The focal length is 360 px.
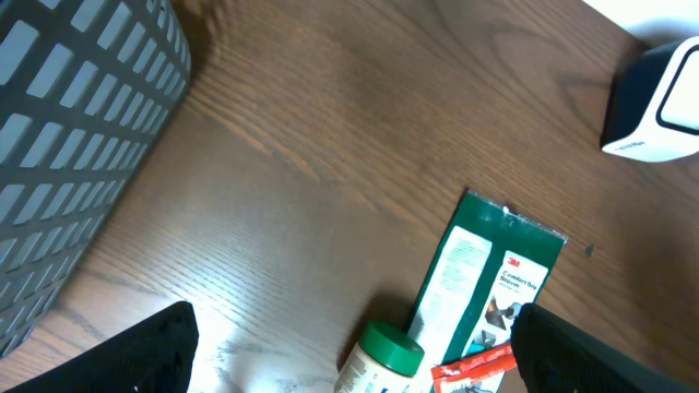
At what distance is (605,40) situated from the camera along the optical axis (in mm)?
440

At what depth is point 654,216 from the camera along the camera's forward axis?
45.2 cm

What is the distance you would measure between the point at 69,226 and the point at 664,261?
0.65m

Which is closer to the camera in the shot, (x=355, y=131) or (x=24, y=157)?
(x=24, y=157)

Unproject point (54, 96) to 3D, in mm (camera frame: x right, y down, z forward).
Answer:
(-147, -49, 173)

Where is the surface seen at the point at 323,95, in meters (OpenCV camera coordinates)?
(-0.030, -0.111, 0.389)

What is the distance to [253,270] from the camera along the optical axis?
0.38 m

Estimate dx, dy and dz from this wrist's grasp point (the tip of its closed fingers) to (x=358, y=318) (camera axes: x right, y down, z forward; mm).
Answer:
(9, 102, 301)

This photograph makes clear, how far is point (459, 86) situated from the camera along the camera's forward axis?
0.41 m

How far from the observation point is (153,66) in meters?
0.25

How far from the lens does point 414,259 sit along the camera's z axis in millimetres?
405

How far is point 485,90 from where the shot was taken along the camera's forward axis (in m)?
0.42

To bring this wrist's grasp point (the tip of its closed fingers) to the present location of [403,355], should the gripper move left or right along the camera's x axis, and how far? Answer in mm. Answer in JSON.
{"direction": "right", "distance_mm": 51}

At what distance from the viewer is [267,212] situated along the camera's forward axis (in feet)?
1.25

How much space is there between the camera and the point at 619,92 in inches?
16.65

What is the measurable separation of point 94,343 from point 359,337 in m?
0.27

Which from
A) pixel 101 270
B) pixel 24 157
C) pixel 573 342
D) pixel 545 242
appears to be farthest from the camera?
pixel 545 242

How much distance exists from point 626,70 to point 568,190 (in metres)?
0.16

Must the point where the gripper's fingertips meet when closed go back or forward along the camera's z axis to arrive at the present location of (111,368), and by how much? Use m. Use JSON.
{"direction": "back", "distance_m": 0.031}

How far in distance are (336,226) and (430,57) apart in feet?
0.73

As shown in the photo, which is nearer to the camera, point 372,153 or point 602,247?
point 372,153

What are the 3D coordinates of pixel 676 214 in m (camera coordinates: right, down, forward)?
(0.423, 0.023, 0.457)

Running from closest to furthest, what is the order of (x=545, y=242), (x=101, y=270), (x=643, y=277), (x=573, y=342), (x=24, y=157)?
(x=573, y=342) < (x=24, y=157) < (x=101, y=270) < (x=545, y=242) < (x=643, y=277)

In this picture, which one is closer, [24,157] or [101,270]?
[24,157]

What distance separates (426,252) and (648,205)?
302 mm

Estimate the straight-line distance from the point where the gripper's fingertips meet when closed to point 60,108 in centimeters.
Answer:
19.1

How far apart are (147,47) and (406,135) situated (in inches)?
10.35
